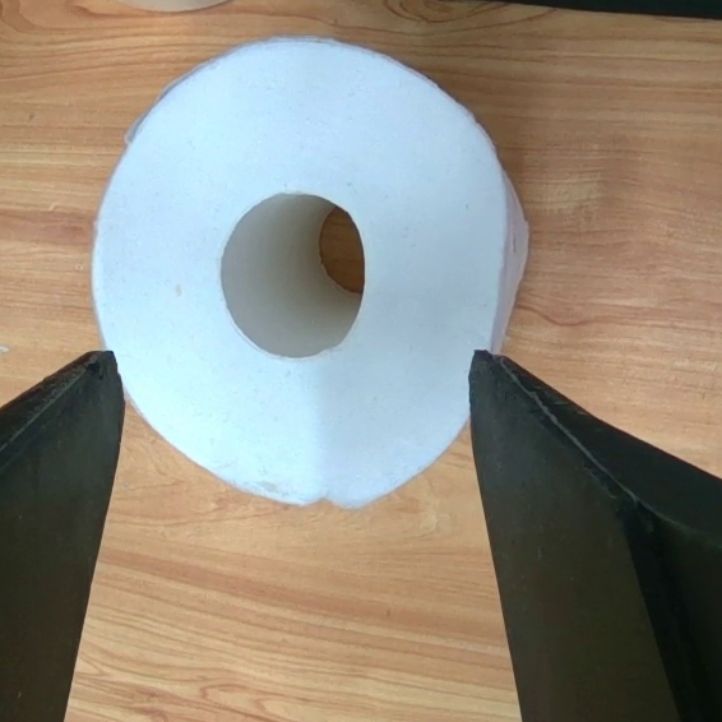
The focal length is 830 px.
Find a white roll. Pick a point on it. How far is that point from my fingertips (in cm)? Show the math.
Where the fingertips would meet: pixel (291, 370), depth ≈ 14.9 cm
White roll: pixel (296, 378), depth ≈ 20.0 cm
Forward = object depth − fingertip depth = 20.0 − 14.9 = 5.1 cm
Right of the fingertips ≈ 0.1 cm
Down from the fingertips ≈ 0.8 cm
Distance = √(forward² + right² + down²) = √(5.1² + 0.1² + 0.8²) = 5.2 cm
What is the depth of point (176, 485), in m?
0.34
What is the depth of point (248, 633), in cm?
33.9
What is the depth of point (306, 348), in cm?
20.8
